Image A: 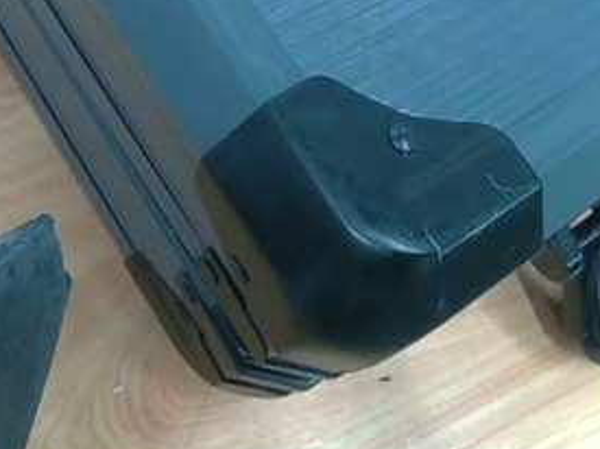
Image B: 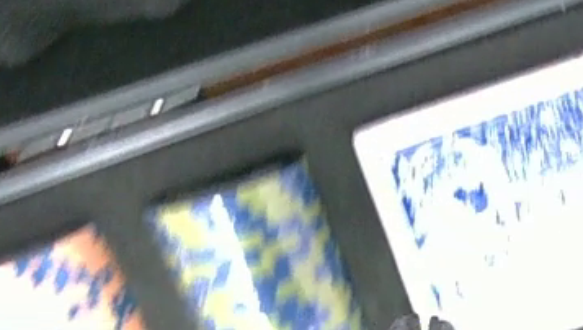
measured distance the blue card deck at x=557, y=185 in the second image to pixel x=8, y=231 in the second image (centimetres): 12.8
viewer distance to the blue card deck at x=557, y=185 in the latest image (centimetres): 16.4
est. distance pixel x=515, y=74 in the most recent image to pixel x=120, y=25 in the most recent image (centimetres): 9.0
